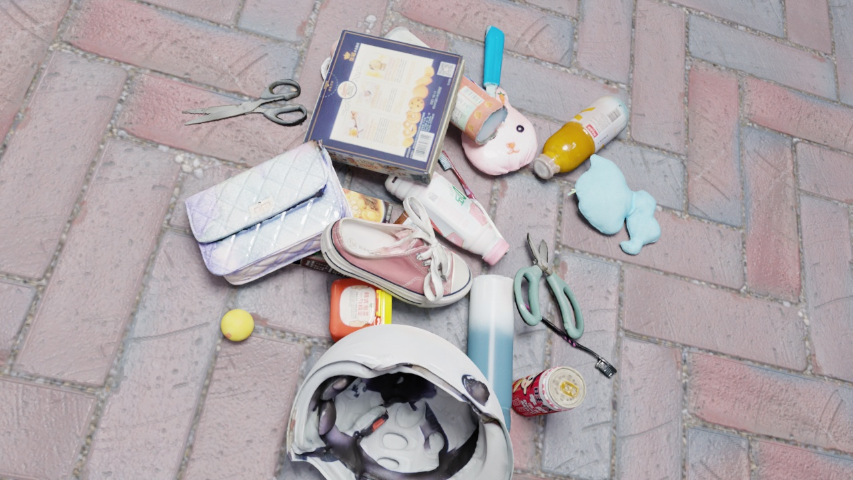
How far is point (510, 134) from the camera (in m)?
0.93
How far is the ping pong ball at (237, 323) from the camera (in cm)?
77.5
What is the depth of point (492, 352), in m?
0.79
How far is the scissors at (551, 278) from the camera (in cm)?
88.8
